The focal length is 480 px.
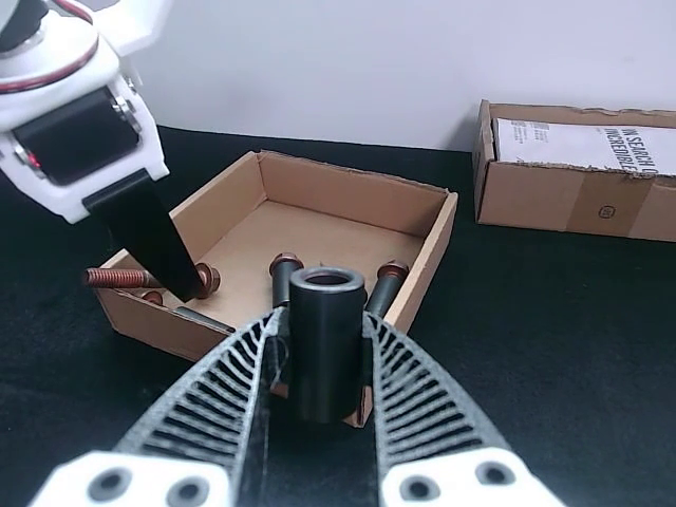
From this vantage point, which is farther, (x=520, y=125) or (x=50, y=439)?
(x=520, y=125)

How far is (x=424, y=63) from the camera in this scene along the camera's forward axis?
399mm

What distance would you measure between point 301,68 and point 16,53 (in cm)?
30.0

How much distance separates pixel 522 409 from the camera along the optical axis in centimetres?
23.0

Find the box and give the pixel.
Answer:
(423, 264)

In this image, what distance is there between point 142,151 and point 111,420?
13.7 centimetres

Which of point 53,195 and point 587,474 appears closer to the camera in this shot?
point 53,195

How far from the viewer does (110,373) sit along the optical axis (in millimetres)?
252

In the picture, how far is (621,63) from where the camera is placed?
1.224 ft

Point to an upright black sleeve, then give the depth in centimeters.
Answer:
(326,334), 12.0 centimeters

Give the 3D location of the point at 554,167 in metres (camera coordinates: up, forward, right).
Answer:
(0.050, 0.306, 0.140)

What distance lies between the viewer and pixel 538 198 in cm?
32.0

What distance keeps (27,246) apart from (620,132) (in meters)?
0.441

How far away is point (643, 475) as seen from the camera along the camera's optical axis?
0.661 ft

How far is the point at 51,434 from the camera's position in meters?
0.225

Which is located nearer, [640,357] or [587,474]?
[587,474]

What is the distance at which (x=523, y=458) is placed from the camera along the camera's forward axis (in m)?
0.211

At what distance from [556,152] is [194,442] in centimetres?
33.3

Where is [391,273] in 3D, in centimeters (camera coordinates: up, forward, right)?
(-1.6, 28.0, 3.4)
